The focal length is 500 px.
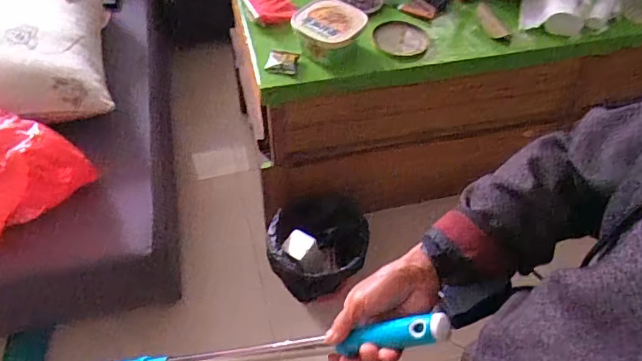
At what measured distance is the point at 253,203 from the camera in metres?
2.02

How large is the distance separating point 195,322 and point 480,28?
1382 millimetres

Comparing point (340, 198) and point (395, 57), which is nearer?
point (395, 57)

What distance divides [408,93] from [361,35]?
18.7 cm

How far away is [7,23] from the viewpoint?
118.2 centimetres

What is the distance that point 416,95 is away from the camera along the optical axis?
1225 mm

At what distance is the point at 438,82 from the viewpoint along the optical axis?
1.20 meters

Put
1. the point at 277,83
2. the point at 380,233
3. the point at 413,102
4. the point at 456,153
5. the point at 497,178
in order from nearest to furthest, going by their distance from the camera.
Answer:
1. the point at 497,178
2. the point at 277,83
3. the point at 413,102
4. the point at 456,153
5. the point at 380,233

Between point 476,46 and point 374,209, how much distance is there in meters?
0.61

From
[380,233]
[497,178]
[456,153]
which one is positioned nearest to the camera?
[497,178]

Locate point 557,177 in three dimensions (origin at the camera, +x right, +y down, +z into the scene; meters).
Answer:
(0.217, -0.003, 0.448)

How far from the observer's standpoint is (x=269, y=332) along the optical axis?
1919mm

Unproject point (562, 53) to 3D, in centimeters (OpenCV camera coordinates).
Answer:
(57.7, -30.3, 116.6)

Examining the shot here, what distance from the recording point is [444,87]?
1.22 metres

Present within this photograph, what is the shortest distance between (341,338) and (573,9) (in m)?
1.16

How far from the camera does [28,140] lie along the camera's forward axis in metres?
1.04

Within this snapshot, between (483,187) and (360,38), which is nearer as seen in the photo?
(483,187)

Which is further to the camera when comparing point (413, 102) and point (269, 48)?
point (413, 102)

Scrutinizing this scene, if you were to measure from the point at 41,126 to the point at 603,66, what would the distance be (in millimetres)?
1341

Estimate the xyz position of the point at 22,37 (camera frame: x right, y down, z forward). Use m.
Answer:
(-0.699, -0.335, 1.190)

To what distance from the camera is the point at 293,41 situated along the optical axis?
3.788 feet

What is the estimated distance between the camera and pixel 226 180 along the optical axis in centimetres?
198.5

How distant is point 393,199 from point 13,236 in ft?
3.32
